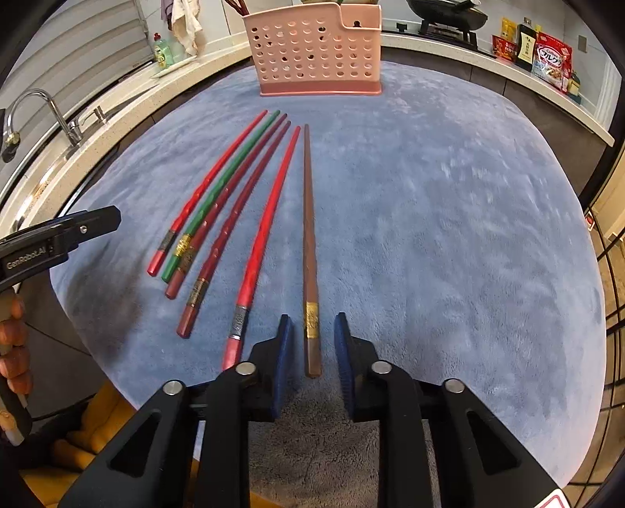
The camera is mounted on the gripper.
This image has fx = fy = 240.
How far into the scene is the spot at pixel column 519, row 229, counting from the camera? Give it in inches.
~5.6 inches
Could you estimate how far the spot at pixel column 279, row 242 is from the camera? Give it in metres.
~0.159 metres
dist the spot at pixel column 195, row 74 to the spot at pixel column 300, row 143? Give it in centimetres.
~48.7 centimetres
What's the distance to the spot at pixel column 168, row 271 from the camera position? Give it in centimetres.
~15.2 centimetres
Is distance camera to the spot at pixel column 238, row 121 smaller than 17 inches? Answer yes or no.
Yes
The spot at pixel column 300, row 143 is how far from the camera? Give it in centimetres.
~21.7 centimetres
